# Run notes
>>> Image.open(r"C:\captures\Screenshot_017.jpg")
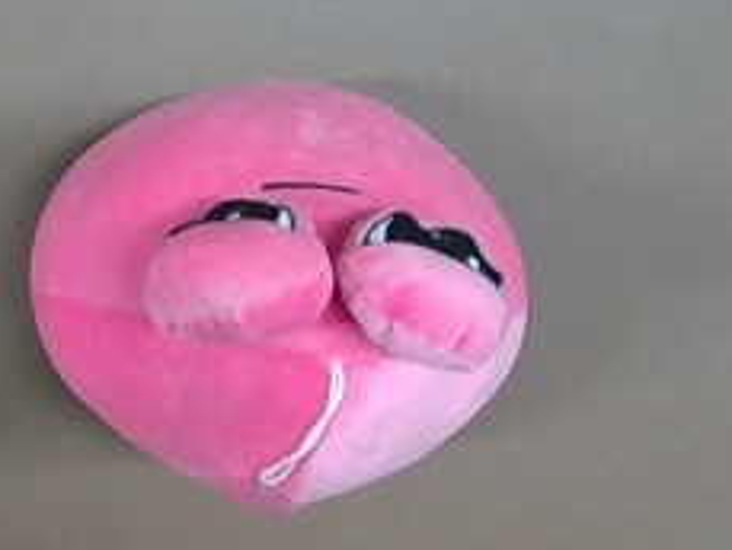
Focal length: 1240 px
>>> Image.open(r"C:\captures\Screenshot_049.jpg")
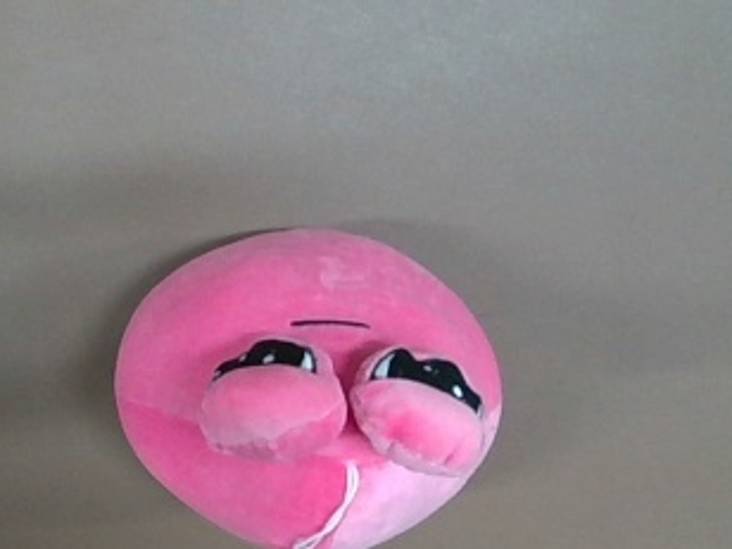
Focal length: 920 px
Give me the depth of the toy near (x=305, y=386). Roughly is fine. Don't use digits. thirty-three centimetres
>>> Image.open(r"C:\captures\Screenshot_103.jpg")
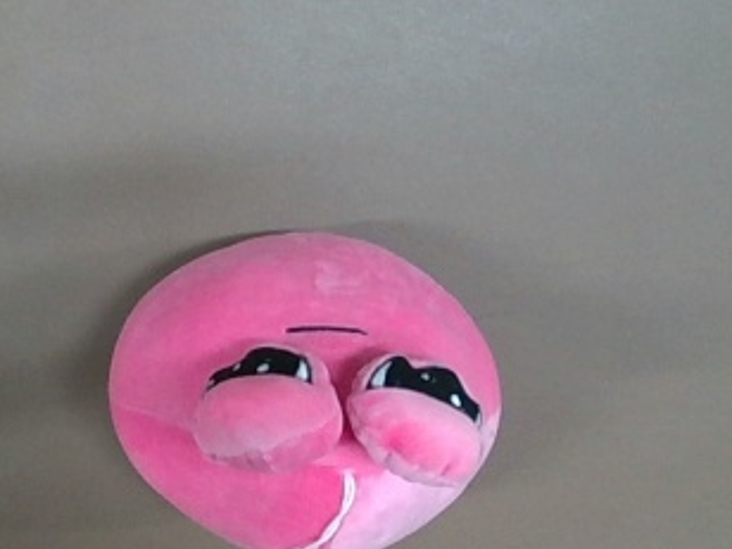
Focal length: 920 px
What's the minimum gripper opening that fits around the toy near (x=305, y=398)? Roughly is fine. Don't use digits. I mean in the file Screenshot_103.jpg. sixteen centimetres
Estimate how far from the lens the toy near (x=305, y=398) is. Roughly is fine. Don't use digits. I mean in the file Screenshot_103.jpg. thirty-three centimetres
